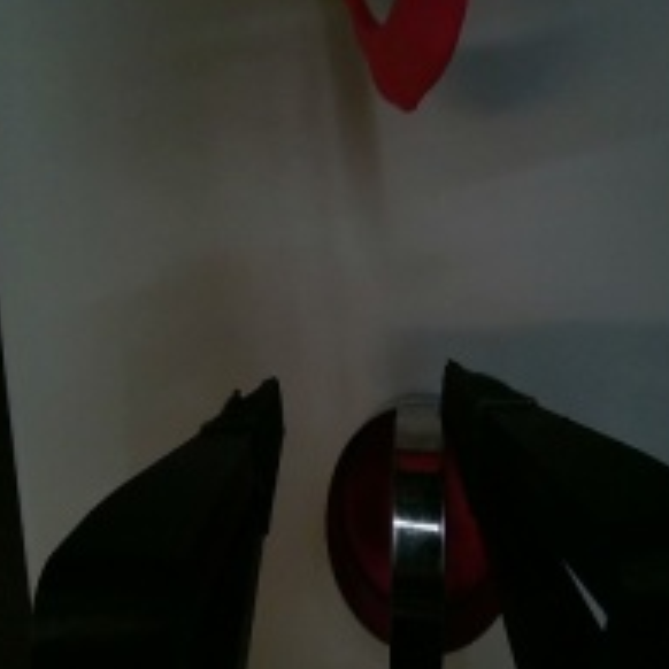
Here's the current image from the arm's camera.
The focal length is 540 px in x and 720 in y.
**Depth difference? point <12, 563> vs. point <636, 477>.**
4.8 inches

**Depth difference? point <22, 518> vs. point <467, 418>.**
3.1 inches

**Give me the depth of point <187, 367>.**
7.8 inches

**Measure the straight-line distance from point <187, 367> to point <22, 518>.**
3.2 inches

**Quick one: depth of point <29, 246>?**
8.2 inches

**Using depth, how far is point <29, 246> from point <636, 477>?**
8.3 inches

